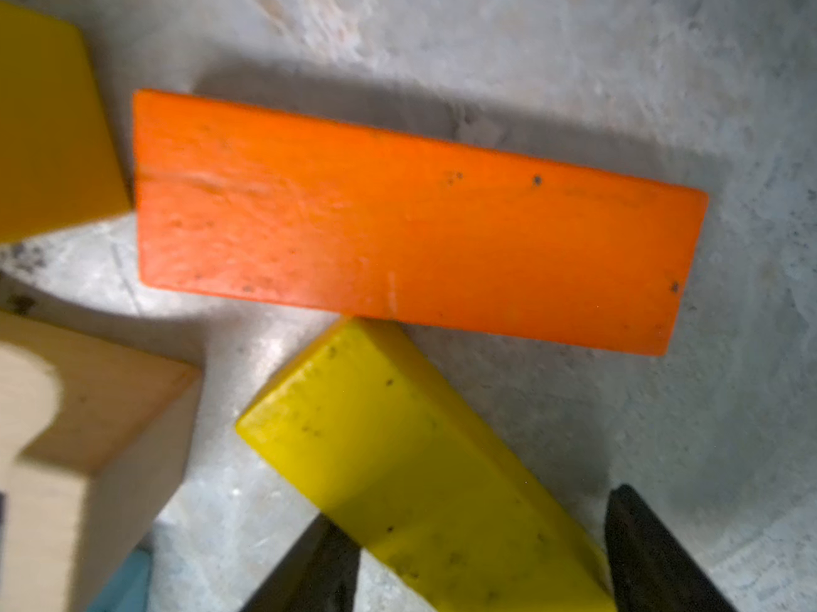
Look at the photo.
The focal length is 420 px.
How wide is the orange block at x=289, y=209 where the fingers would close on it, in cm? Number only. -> 2.8
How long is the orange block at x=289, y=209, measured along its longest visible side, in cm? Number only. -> 8.9
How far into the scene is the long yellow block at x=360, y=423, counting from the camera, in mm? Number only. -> 75
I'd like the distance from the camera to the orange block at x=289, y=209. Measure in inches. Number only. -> 2.6
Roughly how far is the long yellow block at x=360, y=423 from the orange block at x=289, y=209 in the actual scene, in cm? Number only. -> 3.6
